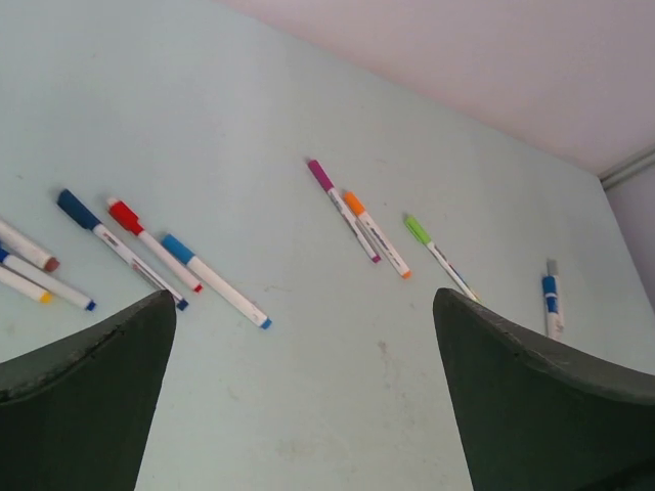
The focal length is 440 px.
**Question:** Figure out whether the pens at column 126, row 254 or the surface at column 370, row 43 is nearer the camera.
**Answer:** Going with the pens at column 126, row 254.

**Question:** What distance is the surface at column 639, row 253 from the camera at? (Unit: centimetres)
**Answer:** Looks like 87.6 centimetres.

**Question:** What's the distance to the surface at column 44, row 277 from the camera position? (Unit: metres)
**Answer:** I'd estimate 0.322 metres.

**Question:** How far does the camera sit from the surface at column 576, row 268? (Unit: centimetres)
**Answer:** About 72.4 centimetres.

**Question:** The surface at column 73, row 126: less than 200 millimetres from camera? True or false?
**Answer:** False

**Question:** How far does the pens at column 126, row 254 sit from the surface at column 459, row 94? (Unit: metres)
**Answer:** That's roughly 0.592 metres.

